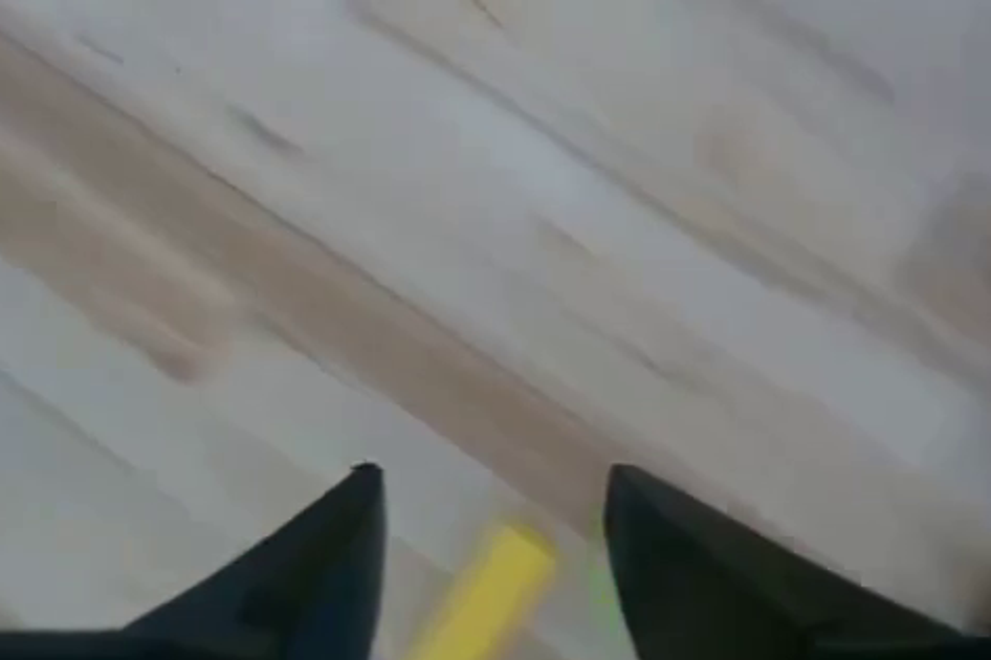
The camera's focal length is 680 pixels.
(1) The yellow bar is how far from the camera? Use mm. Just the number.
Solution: 254
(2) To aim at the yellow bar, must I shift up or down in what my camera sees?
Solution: down
